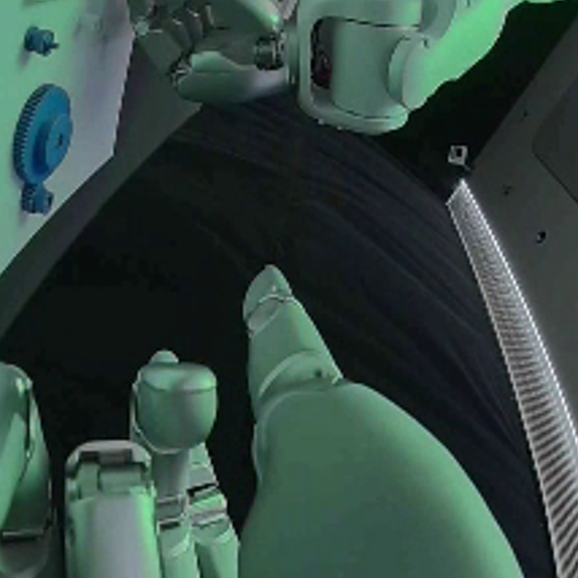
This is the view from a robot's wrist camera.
(1) quick check: the spot at (484, 182) or the spot at (549, 187) closer to cam? Tell me briefly.
Solution: Should be the spot at (549, 187).
(2) I'm trying to tell which is farther from the camera, the spot at (266, 233) or the spot at (544, 163). Tell me briefly.
Solution: I'd go with the spot at (544, 163).
(3) Does the camera see the spot at (392, 198) at a greater distance than the spot at (438, 147)?
Solution: No.
(4) For this image, is the spot at (287, 152) less than 3 feet away from the camera?
Solution: No.
